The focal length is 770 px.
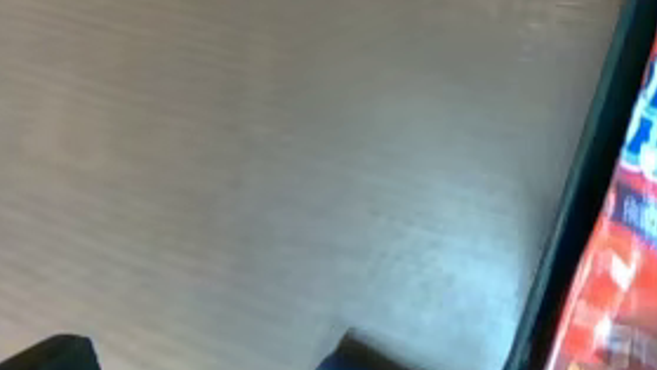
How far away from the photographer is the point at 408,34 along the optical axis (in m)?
0.263

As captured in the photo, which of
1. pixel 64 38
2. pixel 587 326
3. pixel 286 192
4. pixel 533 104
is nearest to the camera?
pixel 587 326

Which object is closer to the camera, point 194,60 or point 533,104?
point 533,104

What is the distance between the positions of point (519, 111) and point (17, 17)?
0.678 ft

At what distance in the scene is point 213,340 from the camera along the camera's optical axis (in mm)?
314

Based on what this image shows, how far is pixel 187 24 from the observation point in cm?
29.6

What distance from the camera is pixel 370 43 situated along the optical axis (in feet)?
0.882

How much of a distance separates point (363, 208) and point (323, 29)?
2.60 inches

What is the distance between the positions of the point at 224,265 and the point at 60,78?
101 mm

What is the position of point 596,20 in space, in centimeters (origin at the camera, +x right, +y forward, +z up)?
(8.8, 23.7, 5.4)

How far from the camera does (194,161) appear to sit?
304 mm

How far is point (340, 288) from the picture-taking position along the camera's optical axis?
289 millimetres

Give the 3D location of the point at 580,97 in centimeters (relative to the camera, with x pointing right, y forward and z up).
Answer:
(8.3, 24.3, 2.9)

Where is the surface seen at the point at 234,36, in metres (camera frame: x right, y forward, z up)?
(-0.034, 0.289, 0.056)

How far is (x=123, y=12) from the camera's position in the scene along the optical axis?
306 millimetres

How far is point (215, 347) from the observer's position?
314 millimetres

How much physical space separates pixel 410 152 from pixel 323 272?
5.7 centimetres

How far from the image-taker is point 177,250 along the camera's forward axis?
314 mm

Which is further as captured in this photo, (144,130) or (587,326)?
(144,130)

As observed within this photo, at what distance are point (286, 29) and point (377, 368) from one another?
129 millimetres

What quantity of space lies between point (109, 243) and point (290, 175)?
0.280 ft

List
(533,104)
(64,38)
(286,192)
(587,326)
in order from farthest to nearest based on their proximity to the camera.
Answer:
(64,38) → (286,192) → (533,104) → (587,326)

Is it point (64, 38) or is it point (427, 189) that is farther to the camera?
point (64, 38)
